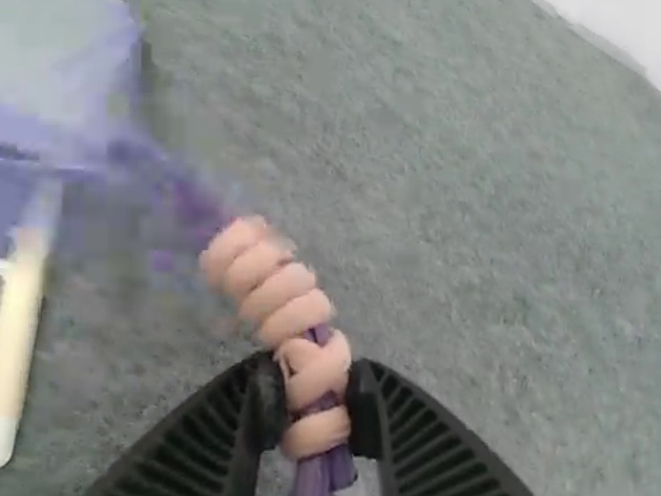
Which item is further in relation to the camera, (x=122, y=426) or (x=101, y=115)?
(x=101, y=115)

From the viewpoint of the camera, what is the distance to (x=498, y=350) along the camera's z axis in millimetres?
360

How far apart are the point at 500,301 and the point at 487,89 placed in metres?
0.169

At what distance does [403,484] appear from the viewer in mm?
92

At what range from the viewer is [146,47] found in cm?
30.5

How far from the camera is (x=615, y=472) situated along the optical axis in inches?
14.70

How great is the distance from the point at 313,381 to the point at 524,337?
286 millimetres

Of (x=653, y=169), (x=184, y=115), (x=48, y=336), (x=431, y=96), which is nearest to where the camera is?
(x=48, y=336)

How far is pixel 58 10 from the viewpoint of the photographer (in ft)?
0.930

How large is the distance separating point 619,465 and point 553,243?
147 millimetres

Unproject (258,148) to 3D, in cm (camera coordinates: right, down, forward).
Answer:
(-3.6, -5.0, 31.8)

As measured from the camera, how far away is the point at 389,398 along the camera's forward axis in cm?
11.3

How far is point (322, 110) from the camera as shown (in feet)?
1.160

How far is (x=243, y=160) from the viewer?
0.310 meters

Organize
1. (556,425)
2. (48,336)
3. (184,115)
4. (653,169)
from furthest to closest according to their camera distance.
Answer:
(653,169) → (556,425) → (184,115) → (48,336)

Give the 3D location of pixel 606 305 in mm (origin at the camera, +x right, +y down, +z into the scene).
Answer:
(195, 41, 437)

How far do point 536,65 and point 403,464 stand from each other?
479 millimetres

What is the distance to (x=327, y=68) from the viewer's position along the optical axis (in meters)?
0.369

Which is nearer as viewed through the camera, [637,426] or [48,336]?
[48,336]

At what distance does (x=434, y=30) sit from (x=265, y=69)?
0.162 meters

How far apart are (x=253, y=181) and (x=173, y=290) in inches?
2.80

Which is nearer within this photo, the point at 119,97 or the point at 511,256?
the point at 119,97

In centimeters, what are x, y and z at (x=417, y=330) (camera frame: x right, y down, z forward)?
(4.6, 4.4, 33.1)
